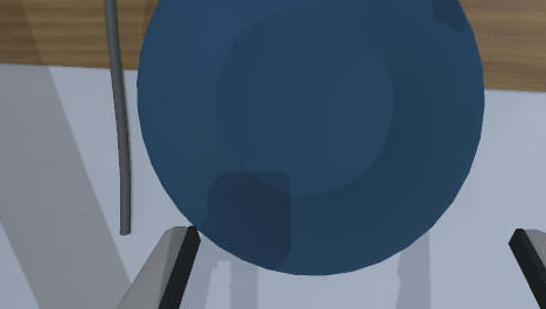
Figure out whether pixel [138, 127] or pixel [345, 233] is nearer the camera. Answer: pixel [345, 233]
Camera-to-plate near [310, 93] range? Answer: ~17.8 centimeters
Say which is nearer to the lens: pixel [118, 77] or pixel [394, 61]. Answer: pixel [394, 61]
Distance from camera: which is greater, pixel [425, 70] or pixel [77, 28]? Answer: pixel [77, 28]
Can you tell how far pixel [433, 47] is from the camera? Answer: ~14.3 centimeters
